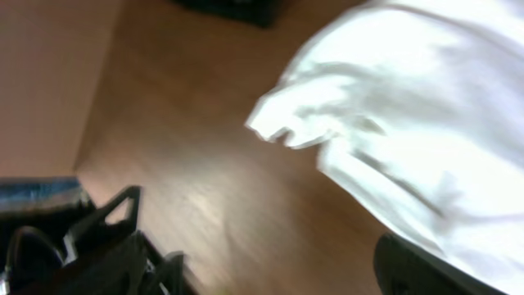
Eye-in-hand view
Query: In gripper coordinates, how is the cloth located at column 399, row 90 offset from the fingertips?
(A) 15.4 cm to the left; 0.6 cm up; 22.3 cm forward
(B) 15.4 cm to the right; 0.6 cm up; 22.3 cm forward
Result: B
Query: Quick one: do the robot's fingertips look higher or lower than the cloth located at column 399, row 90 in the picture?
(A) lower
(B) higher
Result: A
